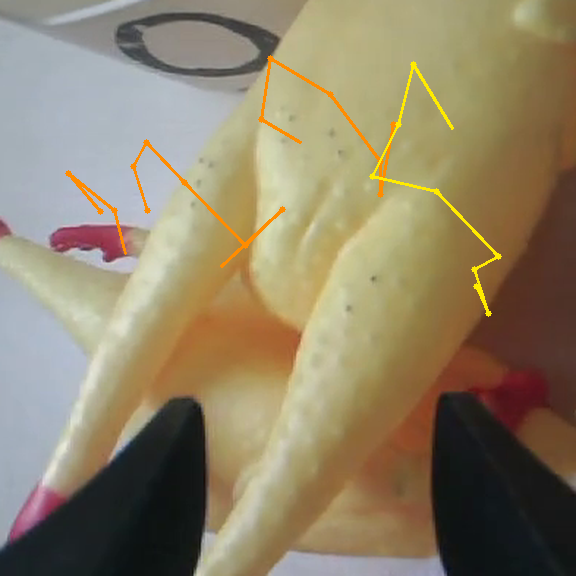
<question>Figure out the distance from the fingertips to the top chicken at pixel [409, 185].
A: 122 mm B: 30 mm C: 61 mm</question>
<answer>C</answer>
